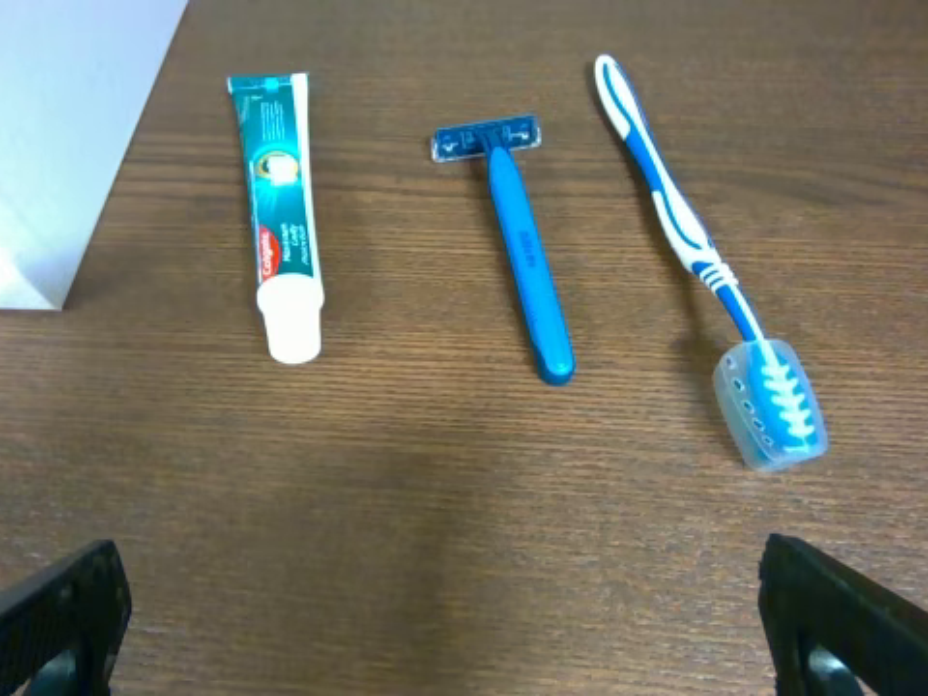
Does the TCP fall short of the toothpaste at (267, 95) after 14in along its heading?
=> Nope
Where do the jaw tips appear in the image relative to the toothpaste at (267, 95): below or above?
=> Below
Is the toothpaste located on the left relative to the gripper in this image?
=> Yep
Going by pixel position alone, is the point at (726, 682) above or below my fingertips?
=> Below
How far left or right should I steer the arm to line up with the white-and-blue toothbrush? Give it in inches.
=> 3.7in right
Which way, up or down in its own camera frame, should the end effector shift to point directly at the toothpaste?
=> Up
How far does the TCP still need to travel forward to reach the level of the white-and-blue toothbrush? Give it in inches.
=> 3.0in
